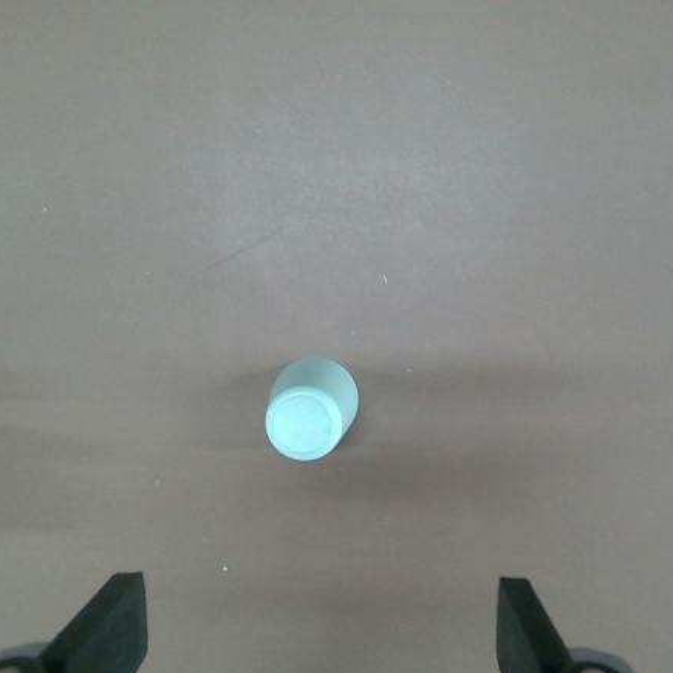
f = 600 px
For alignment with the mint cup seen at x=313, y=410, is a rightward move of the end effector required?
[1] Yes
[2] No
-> [2] No
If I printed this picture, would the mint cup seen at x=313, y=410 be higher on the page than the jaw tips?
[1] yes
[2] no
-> [1] yes
